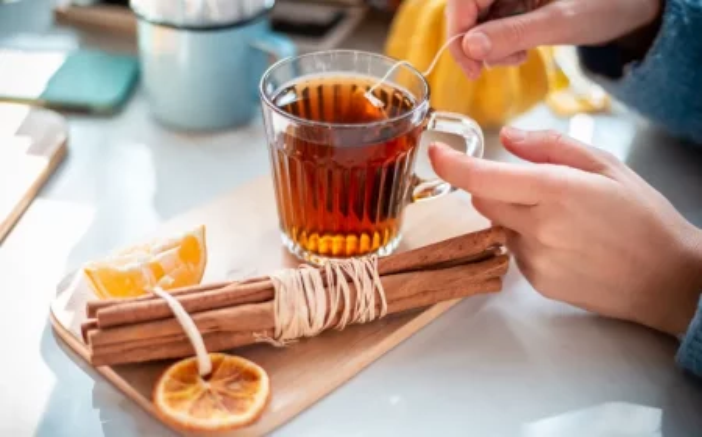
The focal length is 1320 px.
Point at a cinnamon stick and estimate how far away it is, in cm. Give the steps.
Position in the image: (251, 297)
Edges: (86, 322), (507, 262)
Size in the image = sqrt((507 - 86)^2 + (322 - 262)^2) = 425 px
True size ≈ 18.3 cm
Depth = focal length * true size / size in the image = 1320 * 18.3 / 425 = 56.8 cm
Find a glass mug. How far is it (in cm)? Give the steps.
Position in the image: (350, 150)
Edges: (339, 258), (358, 52)
Size in the image = sqrt((358 - 339)^2 + (258 - 52)^2) = 207 px
True size ≈ 9.9 cm
Depth = focal length * true size / size in the image = 1320 * 9.9 / 207 = 63.1 cm
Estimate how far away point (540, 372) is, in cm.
58.7
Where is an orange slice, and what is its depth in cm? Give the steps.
Position in the image: (150, 266)
Edges: (89, 283), (206, 250)
Size in the image = sqrt((206 - 89)^2 + (283 - 250)^2) = 122 px
True size ≈ 5.5 cm
Depth = focal length * true size / size in the image = 1320 * 5.5 / 122 = 59.5 cm
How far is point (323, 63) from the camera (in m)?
0.66
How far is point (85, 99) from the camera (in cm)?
74.7
